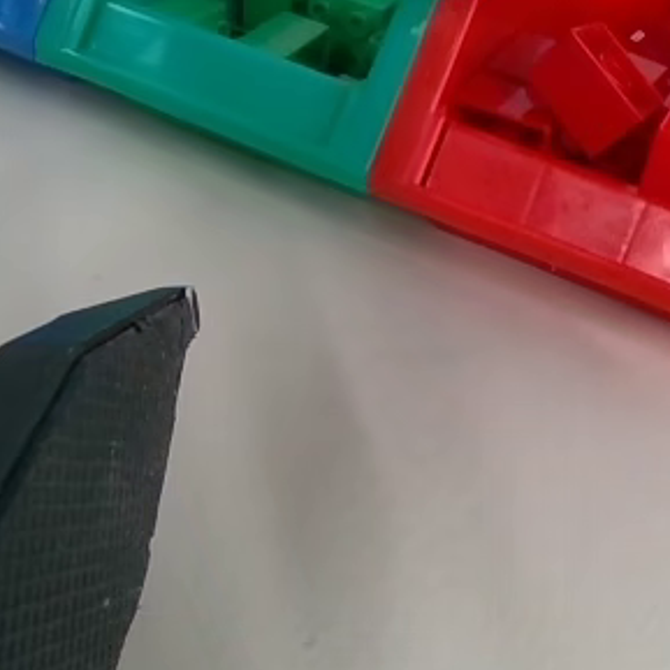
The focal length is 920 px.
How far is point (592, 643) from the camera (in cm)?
18.3
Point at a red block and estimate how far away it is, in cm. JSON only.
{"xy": [587, 84], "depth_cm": 25.2}
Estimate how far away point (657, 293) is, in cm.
24.8
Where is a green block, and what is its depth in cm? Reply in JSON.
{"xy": [263, 107], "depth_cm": 26.9}
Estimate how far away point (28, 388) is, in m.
0.070
